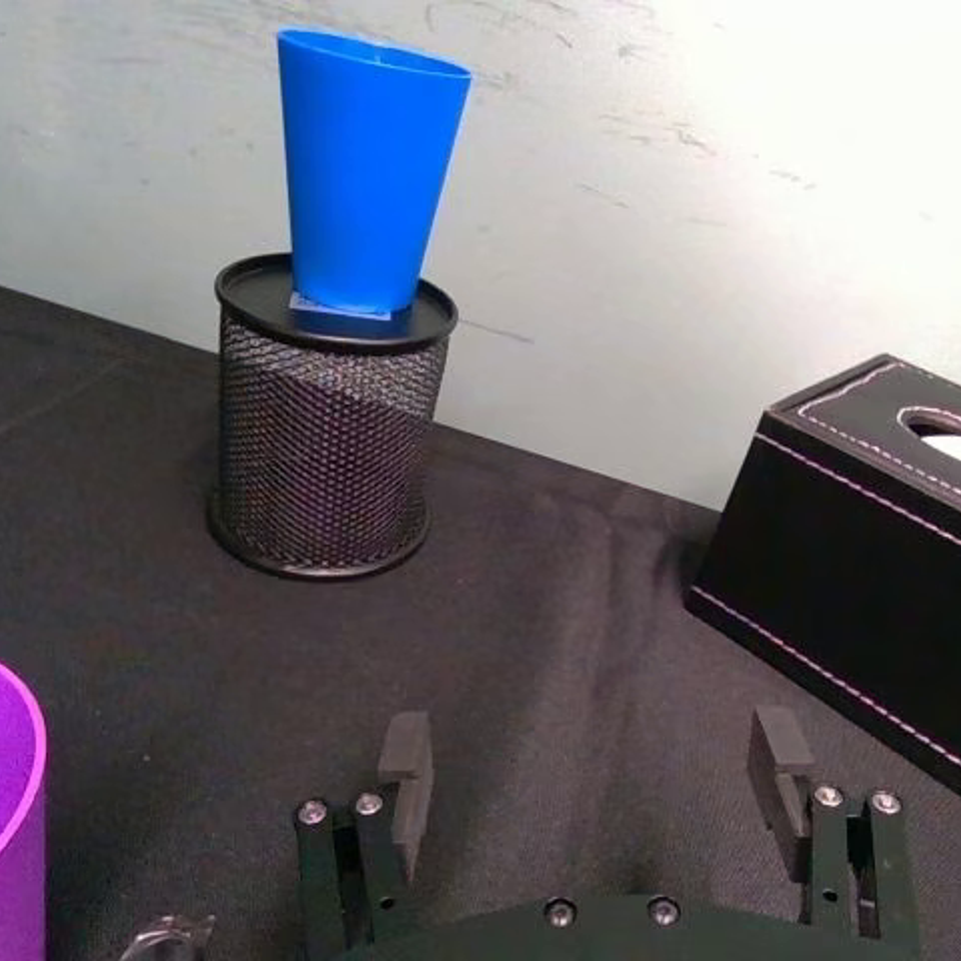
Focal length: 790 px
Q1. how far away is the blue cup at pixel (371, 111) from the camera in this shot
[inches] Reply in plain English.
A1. From the viewpoint of this photo, the blue cup at pixel (371, 111) is 9.4 inches away.

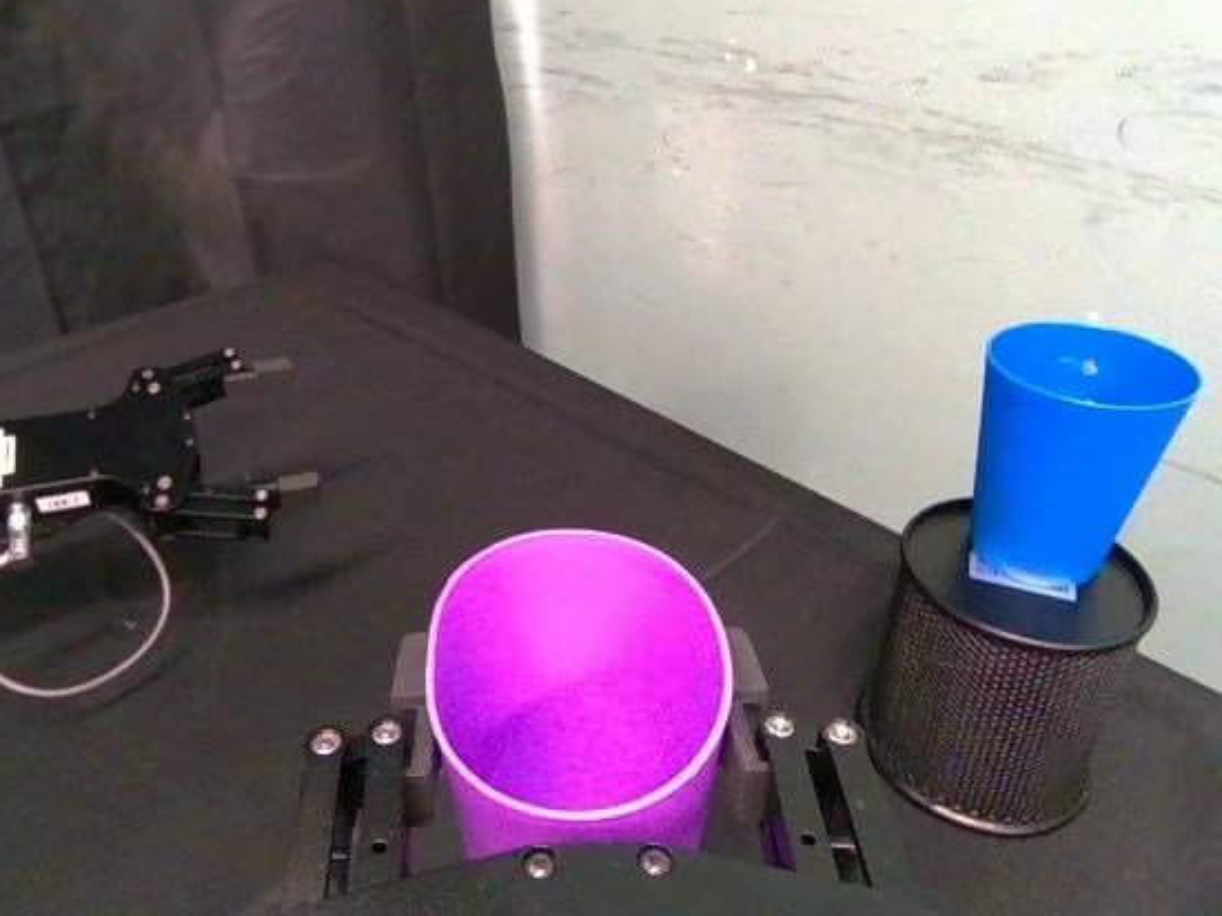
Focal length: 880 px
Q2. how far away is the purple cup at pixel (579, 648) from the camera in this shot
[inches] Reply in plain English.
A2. From the viewpoint of this photo, the purple cup at pixel (579, 648) is 6.7 inches away.

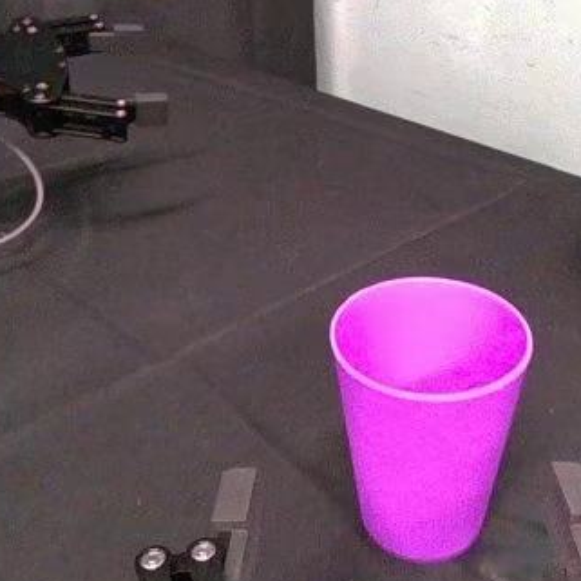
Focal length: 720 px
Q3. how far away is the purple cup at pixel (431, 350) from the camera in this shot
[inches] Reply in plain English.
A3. From the viewpoint of this photo, the purple cup at pixel (431, 350) is 10.3 inches away.

